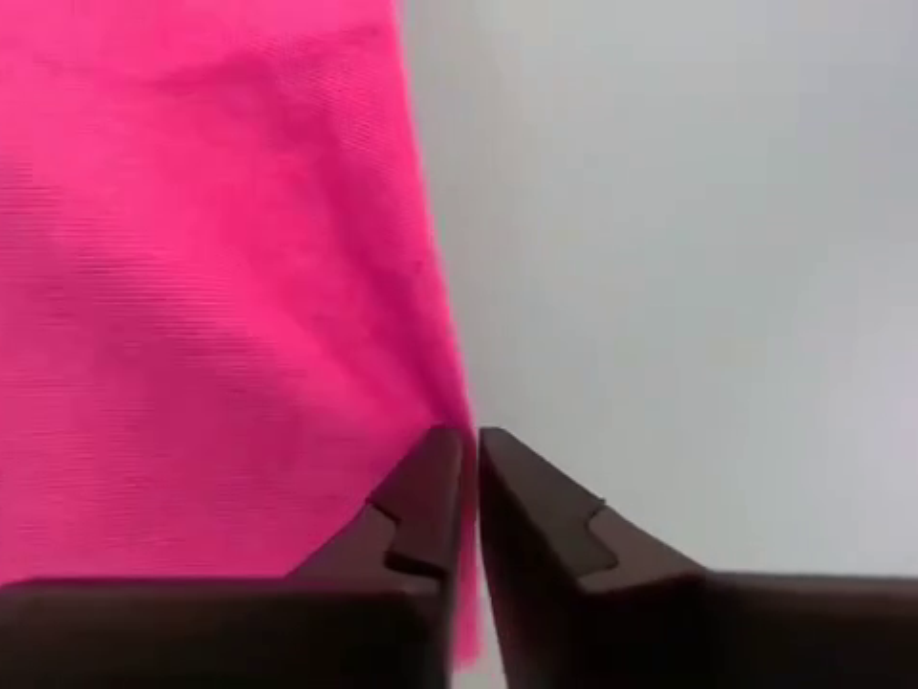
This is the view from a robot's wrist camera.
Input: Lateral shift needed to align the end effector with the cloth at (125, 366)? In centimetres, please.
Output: Left by 6.4 centimeters
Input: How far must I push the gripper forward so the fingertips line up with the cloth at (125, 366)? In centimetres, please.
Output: 1.1 centimeters
